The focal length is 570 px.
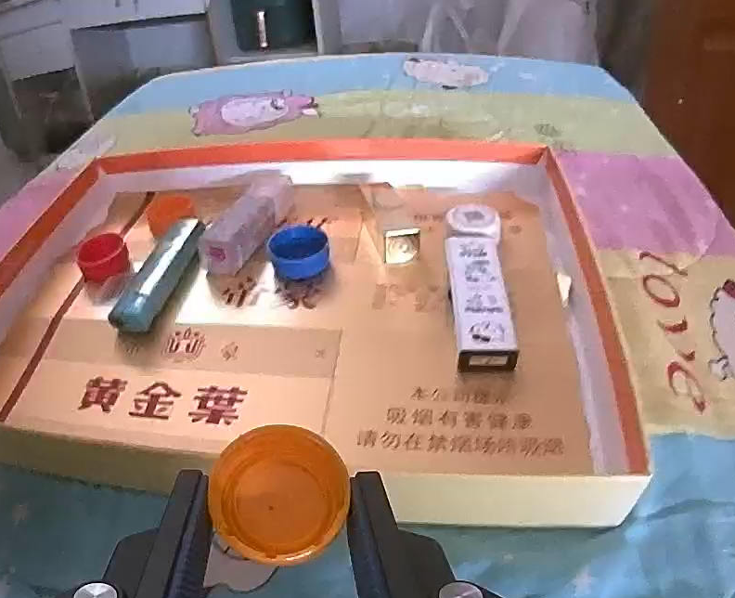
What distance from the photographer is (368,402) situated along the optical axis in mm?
223

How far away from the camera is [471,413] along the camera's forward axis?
217mm

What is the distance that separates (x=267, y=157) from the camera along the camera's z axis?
1.151 feet

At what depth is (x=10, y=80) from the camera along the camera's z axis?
1.678 meters

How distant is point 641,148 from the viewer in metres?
0.414

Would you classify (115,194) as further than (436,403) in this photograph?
Yes

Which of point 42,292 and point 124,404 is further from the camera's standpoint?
point 42,292

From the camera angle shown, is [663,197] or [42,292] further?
[663,197]

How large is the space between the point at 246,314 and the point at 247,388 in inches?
1.77

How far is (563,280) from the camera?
27.1 centimetres

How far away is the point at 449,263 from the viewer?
27.0 cm

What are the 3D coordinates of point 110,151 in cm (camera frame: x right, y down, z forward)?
(-21.9, -13.2, 45.5)

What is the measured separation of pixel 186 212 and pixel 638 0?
1507 mm

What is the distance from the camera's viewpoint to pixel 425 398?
224 millimetres

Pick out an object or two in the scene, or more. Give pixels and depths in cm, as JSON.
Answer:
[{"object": "orange cap", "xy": [281, 493], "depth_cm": 11.6}]

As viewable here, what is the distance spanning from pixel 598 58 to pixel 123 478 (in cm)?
149.7

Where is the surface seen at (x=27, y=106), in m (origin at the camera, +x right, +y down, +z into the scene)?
(-1.233, -0.749, 1.783)

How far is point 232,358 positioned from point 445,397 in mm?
93
